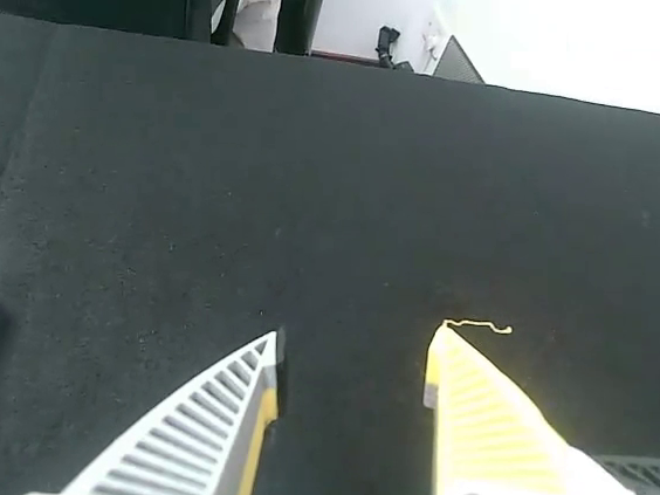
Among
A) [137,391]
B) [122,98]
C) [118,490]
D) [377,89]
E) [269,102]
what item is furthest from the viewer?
[377,89]

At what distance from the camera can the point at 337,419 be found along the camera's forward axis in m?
0.250

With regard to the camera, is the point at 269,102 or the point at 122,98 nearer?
the point at 122,98

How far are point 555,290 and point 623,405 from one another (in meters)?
0.078

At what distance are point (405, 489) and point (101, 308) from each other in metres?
0.166

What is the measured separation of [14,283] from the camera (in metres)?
0.256

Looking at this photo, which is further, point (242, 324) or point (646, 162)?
point (646, 162)

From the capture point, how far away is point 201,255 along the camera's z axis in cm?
29.4

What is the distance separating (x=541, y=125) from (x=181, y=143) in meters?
0.314

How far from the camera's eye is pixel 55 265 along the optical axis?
26.8 cm

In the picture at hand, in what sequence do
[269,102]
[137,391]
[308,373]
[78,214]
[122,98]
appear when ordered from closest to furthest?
1. [137,391]
2. [308,373]
3. [78,214]
4. [122,98]
5. [269,102]

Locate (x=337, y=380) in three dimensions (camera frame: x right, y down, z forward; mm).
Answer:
(4, 66, 264)

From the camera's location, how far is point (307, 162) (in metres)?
0.370

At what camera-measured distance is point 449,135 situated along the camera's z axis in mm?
434

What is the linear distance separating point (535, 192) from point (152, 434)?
0.378m

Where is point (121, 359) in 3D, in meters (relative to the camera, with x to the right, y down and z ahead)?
(-0.097, 0.052, 0.244)

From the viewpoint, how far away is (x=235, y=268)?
11.58 inches

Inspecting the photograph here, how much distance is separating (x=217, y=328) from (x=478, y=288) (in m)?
0.161

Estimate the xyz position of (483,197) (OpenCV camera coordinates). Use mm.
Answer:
(111, -36, 391)

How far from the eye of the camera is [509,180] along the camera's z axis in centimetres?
41.3

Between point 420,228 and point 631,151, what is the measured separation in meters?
0.259

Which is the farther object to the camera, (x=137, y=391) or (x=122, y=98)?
(x=122, y=98)

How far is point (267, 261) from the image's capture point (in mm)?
303
